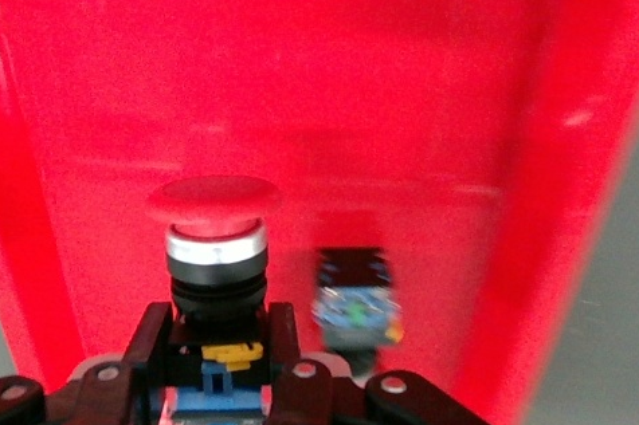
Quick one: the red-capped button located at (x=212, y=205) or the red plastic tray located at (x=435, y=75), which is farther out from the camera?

the red plastic tray

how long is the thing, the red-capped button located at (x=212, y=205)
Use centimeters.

4 centimeters

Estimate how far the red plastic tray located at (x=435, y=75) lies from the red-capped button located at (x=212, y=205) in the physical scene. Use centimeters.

12 centimeters

